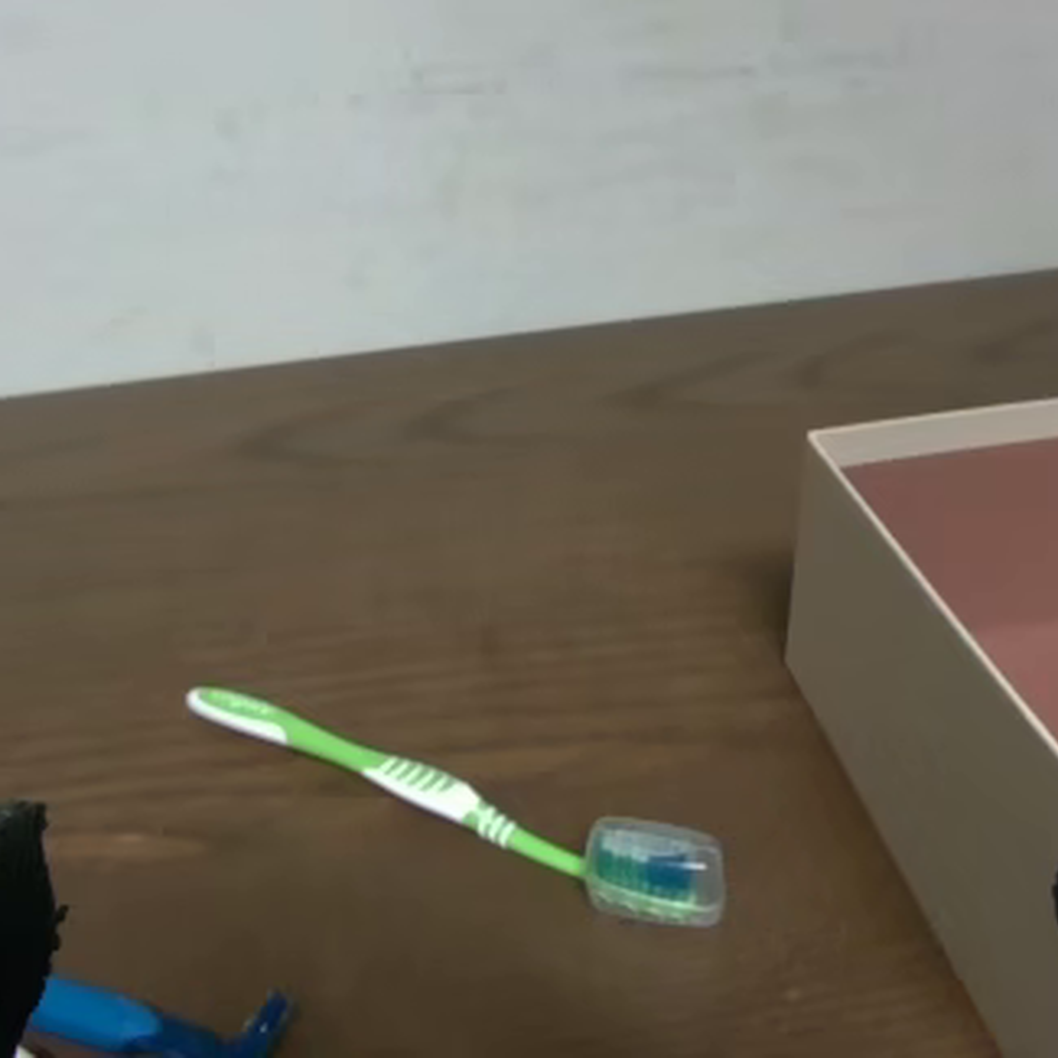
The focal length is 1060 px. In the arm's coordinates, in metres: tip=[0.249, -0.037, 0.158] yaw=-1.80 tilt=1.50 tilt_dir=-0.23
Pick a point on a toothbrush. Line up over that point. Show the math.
Toothbrush: at (646, 867)
Going straight down, the gripper lands: below the picture
Offset right in the picture ≈ 0.026 m
Offset up in the picture ≈ 0.123 m
Picture right, in the arm's axes = (cos(yaw), sin(yaw)) = (cos(-1.80), sin(-1.80)) = (-0.227, -0.974)
Picture up, in the arm's axes = (-sin(yaw), cos(yaw)) = (0.974, -0.227)
Move = offset right * picture right + offset up * picture up = 0.026 * (-0.227, -0.974) + 0.123 * (0.974, -0.227) = (0.114, -0.053) m
Target = tip + move = (0.249, -0.037) + (0.114, -0.053) = (0.363, -0.090) m
Length of the move = sqrt(0.114^2 + (-0.053)^2) = 0.126 m
Lined up before moving (within 0.02 m)? 0.126 >= 0.02, so no
